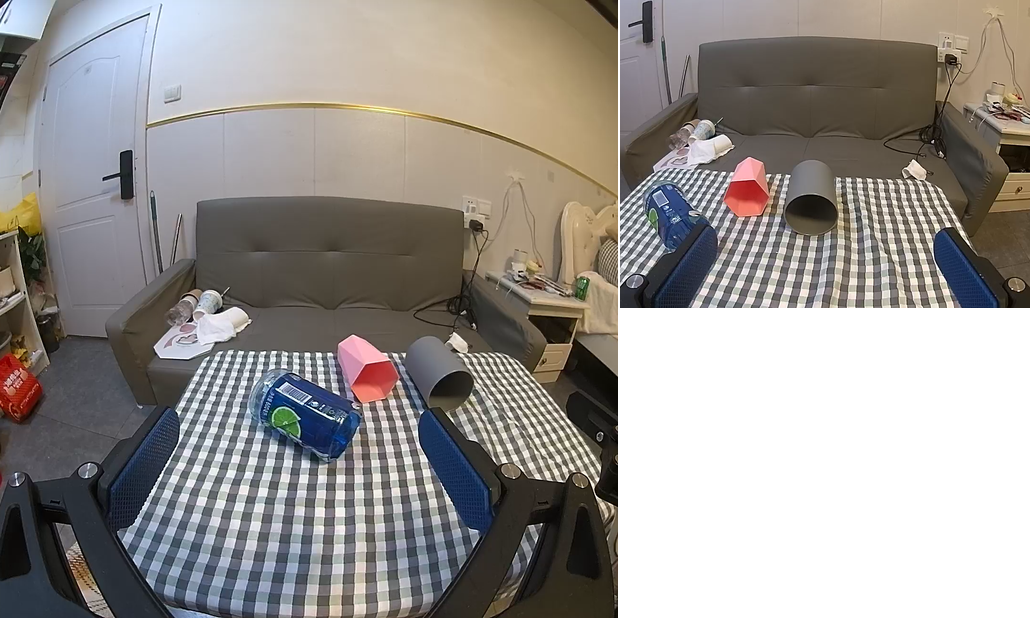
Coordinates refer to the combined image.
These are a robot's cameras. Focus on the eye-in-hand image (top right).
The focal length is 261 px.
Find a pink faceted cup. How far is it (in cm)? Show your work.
Location: (748, 190)
Edges: (731, 181), (769, 196)
Apparent size = sqrt((769 - 731)^2 + (196 - 181)^2) = 41 px
Real size ≈ 6.0 cm
Depth = focal length * real size / apparent size = 261 * 6.0 / 41 = 38.2 cm
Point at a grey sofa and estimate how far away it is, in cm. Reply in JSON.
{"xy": [818, 104], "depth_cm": 115.0}
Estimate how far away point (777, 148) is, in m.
1.06
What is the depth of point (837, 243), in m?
0.32
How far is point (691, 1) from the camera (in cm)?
108.4
